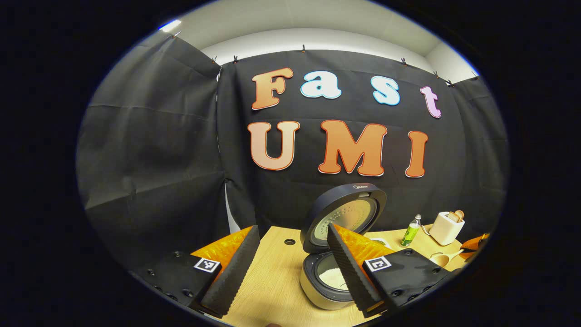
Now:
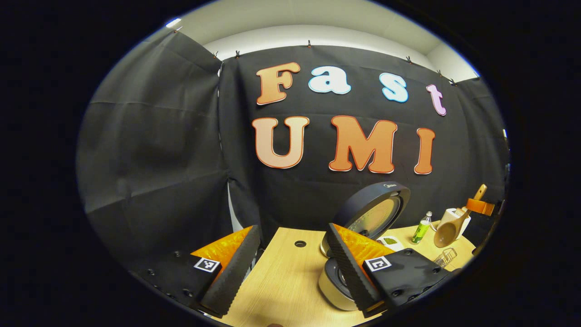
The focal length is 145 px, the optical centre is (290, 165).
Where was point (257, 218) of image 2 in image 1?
[253, 218]
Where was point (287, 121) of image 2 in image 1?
[279, 125]
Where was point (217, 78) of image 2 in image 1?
[215, 83]
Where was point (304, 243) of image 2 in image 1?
[293, 241]
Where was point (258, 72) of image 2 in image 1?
[253, 78]
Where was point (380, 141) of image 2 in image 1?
[369, 144]
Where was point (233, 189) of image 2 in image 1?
[229, 189]
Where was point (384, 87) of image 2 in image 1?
[375, 90]
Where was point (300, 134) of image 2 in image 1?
[291, 138]
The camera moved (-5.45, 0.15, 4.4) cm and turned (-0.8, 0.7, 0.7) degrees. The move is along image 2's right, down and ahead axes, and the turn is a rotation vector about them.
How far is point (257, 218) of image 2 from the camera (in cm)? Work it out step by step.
In image 1: (253, 218)
Lens distortion: too large to triangulate
Depth ≈ 94.9 cm
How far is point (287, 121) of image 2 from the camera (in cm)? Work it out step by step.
In image 1: (279, 125)
Lens distortion: too large to triangulate
Depth ≈ 71.9 cm
